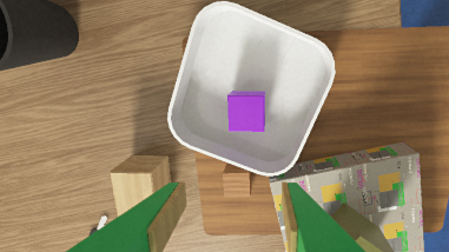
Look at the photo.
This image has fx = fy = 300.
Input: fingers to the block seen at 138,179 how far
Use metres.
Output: roughly 0.199 metres
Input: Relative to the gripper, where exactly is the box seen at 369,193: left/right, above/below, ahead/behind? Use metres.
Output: The box seen at 369,193 is 0.118 metres right, 0.072 metres down and 0.161 metres forward.
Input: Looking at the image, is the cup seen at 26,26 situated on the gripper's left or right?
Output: Left, judging by the image.
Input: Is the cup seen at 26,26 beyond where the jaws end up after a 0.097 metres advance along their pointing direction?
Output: Yep
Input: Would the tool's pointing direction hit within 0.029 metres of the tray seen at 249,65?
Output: Nope
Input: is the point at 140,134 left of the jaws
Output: Yep
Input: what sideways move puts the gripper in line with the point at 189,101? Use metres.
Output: About 0.061 metres left, I think.
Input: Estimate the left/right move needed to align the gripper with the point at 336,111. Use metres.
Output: Roughly 0.089 metres right.
